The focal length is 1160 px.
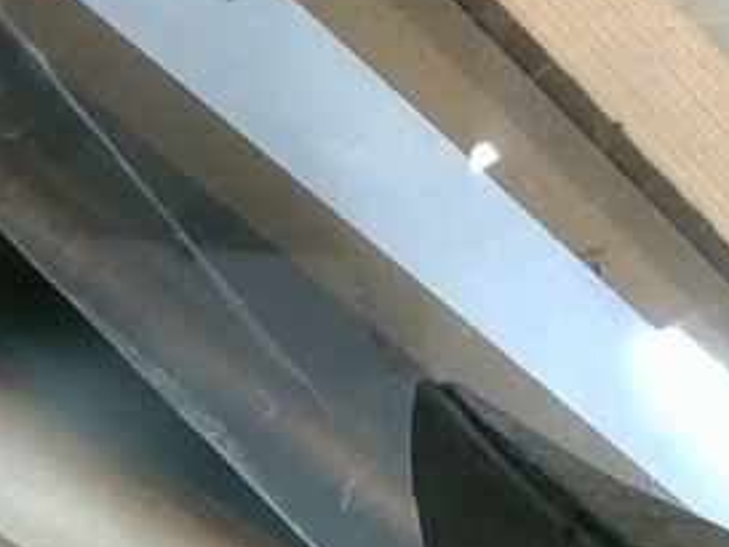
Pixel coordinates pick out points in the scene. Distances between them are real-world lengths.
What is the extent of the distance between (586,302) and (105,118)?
74 millimetres

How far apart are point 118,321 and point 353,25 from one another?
0.049 m

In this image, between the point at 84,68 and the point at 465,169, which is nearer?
the point at 84,68

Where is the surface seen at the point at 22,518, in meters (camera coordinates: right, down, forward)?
(-0.048, 0.035, 0.157)

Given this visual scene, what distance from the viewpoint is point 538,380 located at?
6.93 inches

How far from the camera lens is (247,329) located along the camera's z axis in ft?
0.517

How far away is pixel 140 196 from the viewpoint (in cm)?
14.5

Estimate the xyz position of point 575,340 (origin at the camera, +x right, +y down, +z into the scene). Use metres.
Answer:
(0.029, 0.009, 0.175)

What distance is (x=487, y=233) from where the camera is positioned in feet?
0.537

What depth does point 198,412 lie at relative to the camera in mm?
160

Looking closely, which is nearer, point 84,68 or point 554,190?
point 84,68

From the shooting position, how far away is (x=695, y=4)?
6.61 inches

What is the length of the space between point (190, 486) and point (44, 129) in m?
0.057

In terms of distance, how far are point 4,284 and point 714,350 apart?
0.105m

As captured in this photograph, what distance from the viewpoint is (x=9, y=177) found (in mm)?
138

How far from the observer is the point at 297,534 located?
17.3 centimetres

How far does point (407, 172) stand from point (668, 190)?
0.032 metres

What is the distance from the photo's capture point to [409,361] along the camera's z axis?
16.8cm

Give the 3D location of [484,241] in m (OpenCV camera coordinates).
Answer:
(0.015, -0.004, 0.164)

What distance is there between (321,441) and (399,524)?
20mm
